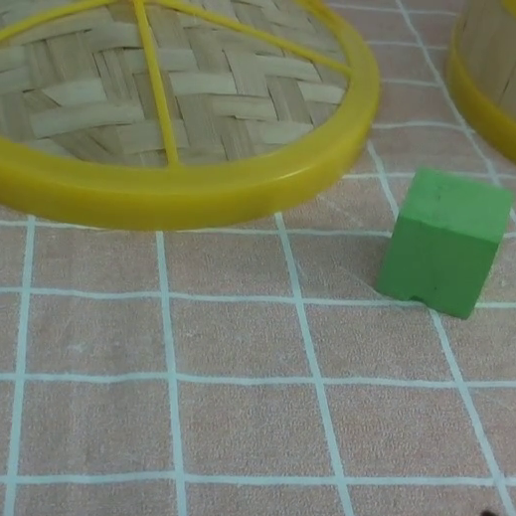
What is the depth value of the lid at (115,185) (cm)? 32.9 centimetres
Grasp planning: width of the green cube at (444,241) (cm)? 3.5 centimetres
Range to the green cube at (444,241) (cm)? 30.3 centimetres
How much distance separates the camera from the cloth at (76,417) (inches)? 10.7 inches
